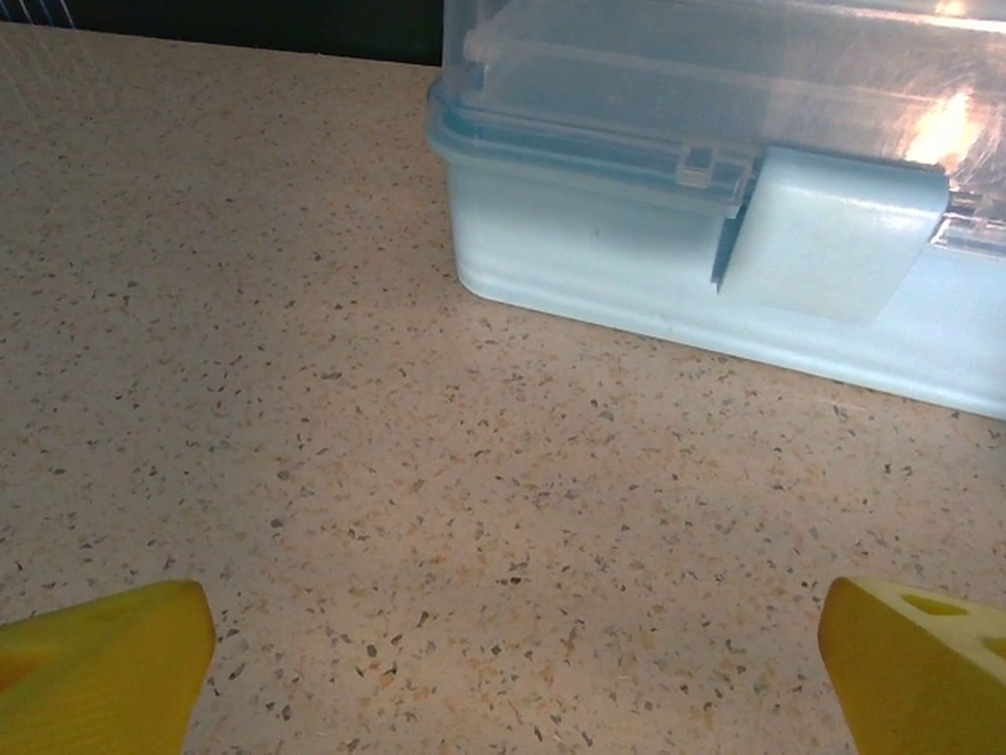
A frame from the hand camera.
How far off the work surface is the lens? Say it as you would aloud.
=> one hundred sixty-nine millimetres
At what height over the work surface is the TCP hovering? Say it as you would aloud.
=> seventy-six millimetres
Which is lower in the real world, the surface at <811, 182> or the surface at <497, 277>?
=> the surface at <497, 277>
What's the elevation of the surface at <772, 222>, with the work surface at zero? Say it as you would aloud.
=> seventy millimetres
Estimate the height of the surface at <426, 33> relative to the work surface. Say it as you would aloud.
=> seventeen millimetres
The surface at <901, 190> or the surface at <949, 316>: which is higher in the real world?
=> the surface at <901, 190>
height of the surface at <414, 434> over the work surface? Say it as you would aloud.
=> zero millimetres
